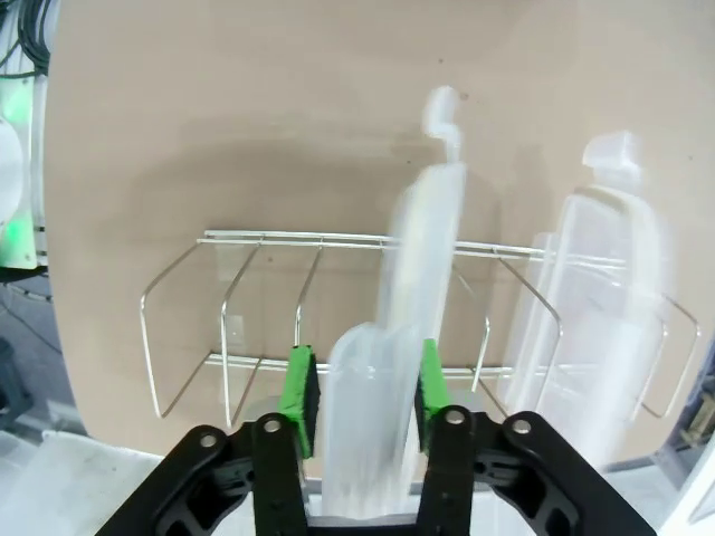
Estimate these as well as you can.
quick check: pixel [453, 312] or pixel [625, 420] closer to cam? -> pixel [453, 312]
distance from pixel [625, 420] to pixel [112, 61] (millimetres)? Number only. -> 518
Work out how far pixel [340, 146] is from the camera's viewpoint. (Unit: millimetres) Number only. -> 236
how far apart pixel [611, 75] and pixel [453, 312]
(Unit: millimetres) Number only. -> 207
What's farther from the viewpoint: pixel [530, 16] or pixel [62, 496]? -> pixel [62, 496]
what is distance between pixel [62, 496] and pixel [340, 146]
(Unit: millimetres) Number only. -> 1509
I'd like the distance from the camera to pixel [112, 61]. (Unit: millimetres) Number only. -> 211
